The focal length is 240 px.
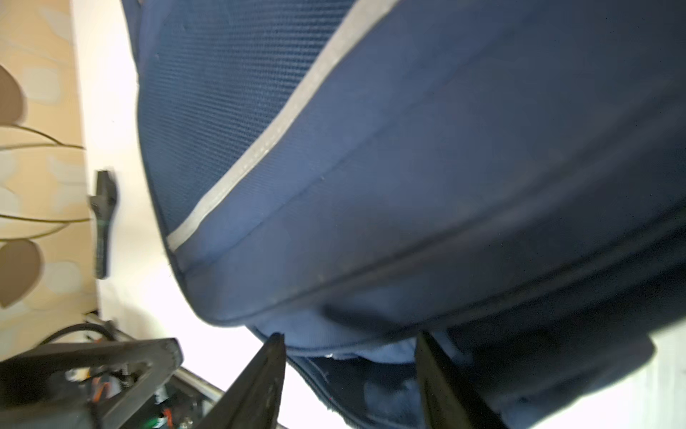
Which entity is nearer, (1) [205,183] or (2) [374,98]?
(2) [374,98]

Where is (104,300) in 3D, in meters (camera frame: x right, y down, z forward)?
(-0.462, 0.161, 0.453)

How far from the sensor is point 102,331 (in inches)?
16.98

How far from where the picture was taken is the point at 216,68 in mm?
94

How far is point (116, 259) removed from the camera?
415 millimetres

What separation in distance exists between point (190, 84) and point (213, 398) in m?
0.35

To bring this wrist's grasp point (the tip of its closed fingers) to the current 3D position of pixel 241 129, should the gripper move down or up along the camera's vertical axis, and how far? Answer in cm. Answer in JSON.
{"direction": "up", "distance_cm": 7.8}

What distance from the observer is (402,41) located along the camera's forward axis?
2.12 inches

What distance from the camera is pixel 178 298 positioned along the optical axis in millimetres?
328

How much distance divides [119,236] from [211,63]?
0.46 m

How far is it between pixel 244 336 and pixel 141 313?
24.7 cm

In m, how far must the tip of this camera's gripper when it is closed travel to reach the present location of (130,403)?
0.15

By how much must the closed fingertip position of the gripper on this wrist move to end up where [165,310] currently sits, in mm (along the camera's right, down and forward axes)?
(-266, 87, 253)

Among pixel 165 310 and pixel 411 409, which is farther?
pixel 165 310

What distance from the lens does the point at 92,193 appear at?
1.460ft

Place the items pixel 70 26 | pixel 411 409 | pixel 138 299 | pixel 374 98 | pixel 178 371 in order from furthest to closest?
1. pixel 70 26
2. pixel 138 299
3. pixel 178 371
4. pixel 411 409
5. pixel 374 98

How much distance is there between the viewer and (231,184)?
9.7cm

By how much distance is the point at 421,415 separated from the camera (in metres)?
0.08

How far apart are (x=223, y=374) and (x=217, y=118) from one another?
0.31 metres

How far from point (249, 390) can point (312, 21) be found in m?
0.10

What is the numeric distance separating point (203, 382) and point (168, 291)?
0.407ft

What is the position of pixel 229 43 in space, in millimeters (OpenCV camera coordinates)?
(-44, -57, 88)

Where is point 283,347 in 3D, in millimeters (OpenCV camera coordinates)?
(-25, 50, 92)

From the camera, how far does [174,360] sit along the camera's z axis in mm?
145

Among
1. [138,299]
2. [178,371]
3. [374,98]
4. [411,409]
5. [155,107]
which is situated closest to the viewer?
[374,98]

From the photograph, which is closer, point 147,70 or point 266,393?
point 266,393

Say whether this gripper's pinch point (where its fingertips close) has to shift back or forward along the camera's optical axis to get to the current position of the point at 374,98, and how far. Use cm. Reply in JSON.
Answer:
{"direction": "back", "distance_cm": 3.4}
